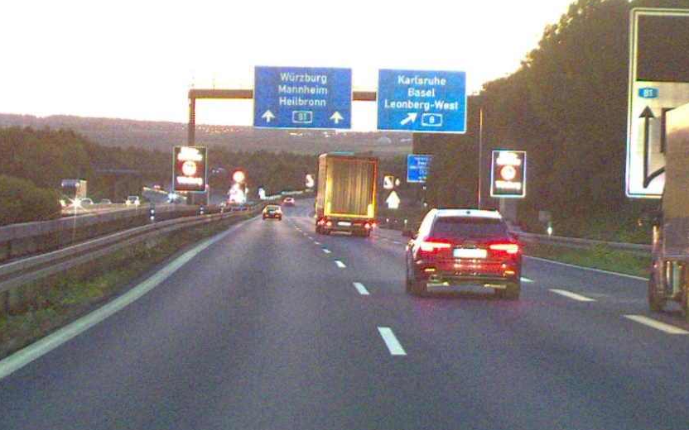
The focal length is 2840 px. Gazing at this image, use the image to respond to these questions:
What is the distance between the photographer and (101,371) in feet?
85.1

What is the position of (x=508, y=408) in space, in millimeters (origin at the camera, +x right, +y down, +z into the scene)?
(1278, 1497, 22035)

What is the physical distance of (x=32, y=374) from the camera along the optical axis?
83.9 feet

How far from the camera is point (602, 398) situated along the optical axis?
23093 millimetres

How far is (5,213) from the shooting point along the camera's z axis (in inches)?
1410

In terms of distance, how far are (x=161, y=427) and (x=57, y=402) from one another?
271cm

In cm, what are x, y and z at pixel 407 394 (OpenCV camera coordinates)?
(53, 148, 2349)

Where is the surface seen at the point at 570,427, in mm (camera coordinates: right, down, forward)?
(1604, 1495, 20075)

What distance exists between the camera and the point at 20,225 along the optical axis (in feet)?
118

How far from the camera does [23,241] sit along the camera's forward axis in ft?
113

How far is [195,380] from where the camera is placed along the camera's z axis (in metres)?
24.8

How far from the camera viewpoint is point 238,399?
74.1 ft

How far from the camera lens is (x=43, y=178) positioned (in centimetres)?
4292
